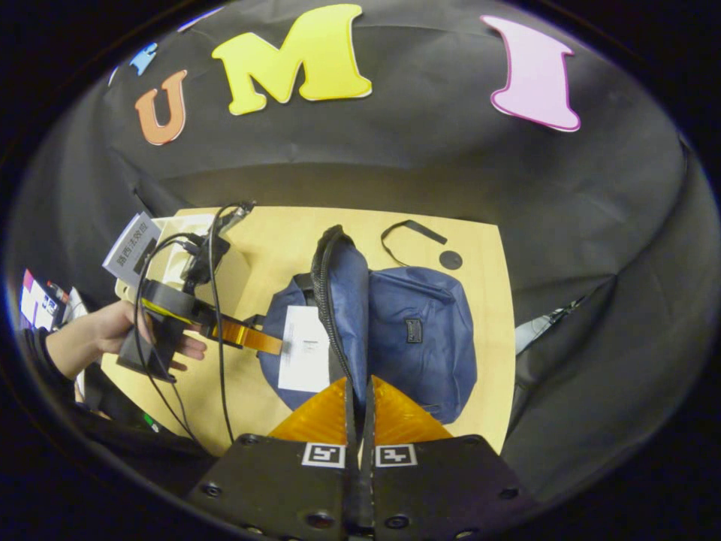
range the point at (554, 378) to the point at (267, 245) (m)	1.11
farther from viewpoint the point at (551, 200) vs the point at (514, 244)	point at (514, 244)
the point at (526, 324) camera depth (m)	1.04
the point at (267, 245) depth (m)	0.62
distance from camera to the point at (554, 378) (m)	0.59
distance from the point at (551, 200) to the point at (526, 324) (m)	0.94
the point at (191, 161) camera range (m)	0.55
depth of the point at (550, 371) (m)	0.63
